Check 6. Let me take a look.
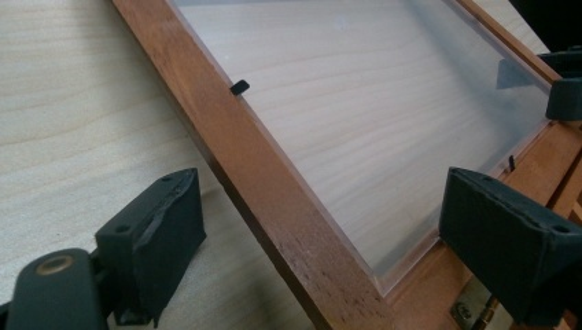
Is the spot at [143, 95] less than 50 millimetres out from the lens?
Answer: No.
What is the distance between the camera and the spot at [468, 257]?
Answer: Approximately 81 millimetres.
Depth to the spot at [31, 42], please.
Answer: Approximately 112 millimetres.
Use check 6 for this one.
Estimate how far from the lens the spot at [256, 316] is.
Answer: Approximately 106 millimetres.
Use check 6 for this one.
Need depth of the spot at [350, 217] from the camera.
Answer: Approximately 143 millimetres.
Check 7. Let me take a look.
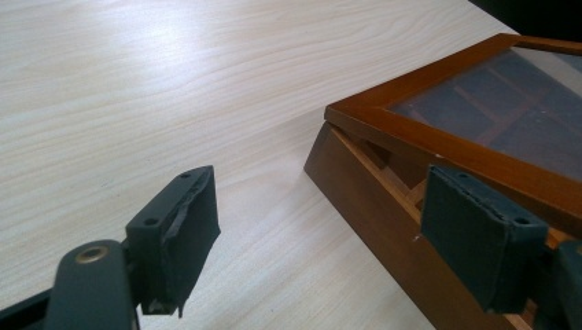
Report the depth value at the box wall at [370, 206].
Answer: Approximately 182 millimetres.
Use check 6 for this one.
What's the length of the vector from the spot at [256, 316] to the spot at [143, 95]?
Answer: Approximately 98 millimetres.
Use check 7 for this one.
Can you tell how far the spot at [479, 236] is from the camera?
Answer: Approximately 72 millimetres.
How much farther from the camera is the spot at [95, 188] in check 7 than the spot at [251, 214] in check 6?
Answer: 108 millimetres.
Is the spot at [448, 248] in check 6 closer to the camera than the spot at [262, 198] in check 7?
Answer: Yes.
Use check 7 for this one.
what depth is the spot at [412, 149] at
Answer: Approximately 150 millimetres.
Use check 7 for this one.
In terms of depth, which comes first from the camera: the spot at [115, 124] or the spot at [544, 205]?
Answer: The spot at [544, 205].
